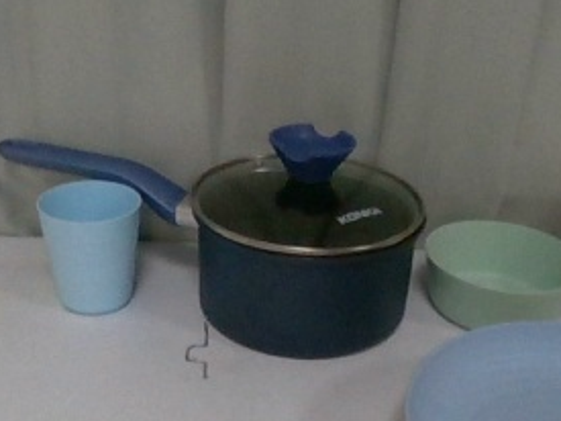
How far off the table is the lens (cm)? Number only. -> 32.7
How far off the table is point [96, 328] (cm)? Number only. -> 0.0
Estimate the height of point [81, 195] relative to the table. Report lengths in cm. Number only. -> 7.5
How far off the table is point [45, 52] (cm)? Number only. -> 17.7
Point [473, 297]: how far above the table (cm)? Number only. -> 2.8
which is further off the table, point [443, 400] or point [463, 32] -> point [463, 32]
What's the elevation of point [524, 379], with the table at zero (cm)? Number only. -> 2.2
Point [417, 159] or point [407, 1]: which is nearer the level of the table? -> point [417, 159]
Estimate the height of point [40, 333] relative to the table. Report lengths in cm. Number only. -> 0.0
